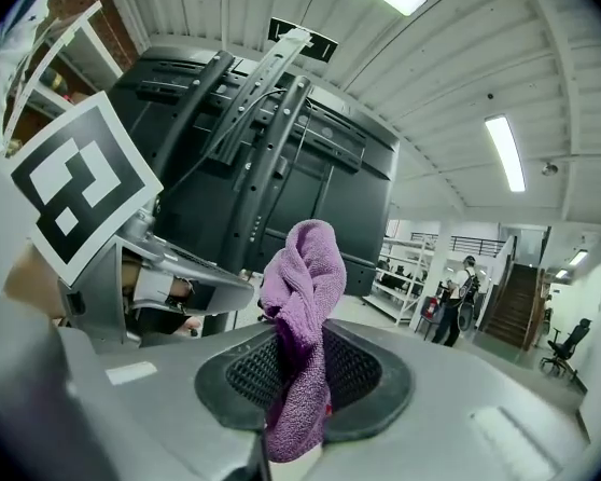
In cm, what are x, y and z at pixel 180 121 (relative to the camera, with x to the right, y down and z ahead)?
(-24.1, -23.3, 23.6)

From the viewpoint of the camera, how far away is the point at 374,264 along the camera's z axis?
514 millimetres

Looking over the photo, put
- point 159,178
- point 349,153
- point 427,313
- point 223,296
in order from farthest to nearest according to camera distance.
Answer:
point 427,313
point 349,153
point 159,178
point 223,296

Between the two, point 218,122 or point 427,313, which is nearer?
point 218,122

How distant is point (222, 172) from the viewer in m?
0.33

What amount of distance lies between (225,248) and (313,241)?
0.22 metres

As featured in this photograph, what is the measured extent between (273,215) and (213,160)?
0.636 ft

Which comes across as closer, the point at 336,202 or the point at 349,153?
the point at 349,153

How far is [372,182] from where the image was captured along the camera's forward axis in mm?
505

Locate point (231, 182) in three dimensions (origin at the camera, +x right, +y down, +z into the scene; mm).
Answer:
(-160, -131, 345)

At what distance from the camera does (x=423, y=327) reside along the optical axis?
8.471 feet

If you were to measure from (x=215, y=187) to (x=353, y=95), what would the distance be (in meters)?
2.02

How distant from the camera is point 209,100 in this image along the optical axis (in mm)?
271

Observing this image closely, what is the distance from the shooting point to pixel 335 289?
4.09 inches

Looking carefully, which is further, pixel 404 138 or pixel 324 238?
pixel 404 138

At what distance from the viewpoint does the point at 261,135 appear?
33.1cm

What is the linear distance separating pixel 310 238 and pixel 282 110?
317 millimetres

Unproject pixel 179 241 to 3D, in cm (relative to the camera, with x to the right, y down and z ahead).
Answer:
(-27.0, 0.2, 31.7)

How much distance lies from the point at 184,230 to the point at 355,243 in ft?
1.52

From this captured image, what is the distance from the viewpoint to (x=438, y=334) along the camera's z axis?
80.18 inches

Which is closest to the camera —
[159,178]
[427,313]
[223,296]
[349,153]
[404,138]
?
[223,296]

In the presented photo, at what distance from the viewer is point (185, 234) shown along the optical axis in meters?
0.32

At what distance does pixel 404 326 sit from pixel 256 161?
3.96 m
